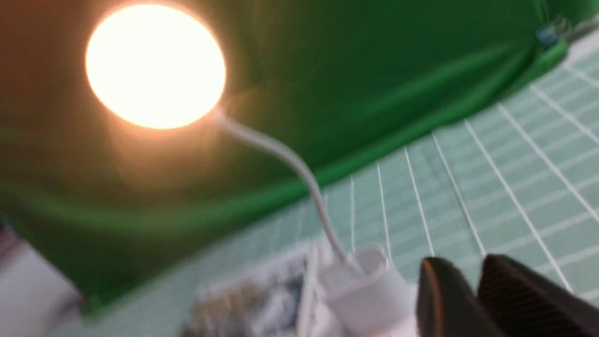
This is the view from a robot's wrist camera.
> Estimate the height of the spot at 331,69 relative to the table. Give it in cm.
16.1
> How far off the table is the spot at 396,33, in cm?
15.3
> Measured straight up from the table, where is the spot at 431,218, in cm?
0.0
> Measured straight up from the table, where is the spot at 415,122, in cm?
1.9
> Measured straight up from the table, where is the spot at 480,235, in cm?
0.0
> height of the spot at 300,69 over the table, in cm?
18.5
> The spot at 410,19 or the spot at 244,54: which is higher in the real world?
spot at 244,54
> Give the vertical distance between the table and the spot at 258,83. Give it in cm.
20.3
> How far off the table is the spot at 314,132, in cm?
8.7
